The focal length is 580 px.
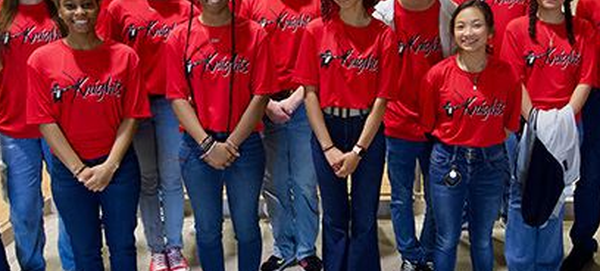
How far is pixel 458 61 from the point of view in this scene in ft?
8.22

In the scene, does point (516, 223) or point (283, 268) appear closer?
point (516, 223)

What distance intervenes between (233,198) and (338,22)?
92 cm

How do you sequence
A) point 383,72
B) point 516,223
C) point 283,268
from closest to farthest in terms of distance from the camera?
point 383,72, point 516,223, point 283,268

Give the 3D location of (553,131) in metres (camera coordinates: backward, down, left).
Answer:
(-2.59, -0.02, -1.17)

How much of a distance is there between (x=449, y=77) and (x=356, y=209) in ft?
2.36

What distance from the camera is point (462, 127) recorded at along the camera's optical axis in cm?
248

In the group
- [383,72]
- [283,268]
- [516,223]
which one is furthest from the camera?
[283,268]

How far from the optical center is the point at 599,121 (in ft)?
9.09

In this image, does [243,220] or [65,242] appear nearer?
[243,220]

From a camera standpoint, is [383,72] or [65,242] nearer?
[383,72]

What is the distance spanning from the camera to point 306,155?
310cm

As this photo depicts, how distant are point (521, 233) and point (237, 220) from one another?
141 cm

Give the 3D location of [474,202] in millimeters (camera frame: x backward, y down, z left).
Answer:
(-2610, 301, -796)

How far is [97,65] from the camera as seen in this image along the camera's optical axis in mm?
2495

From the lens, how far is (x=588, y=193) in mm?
2940

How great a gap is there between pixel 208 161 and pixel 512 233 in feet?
5.10

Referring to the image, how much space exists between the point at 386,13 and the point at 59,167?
163cm

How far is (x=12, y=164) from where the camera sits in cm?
301

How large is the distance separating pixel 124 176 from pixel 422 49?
1465mm

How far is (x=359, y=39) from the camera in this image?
2443 millimetres

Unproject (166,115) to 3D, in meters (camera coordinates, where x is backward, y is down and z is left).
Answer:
(-3.09, -0.11, 0.68)

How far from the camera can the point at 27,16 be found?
292cm
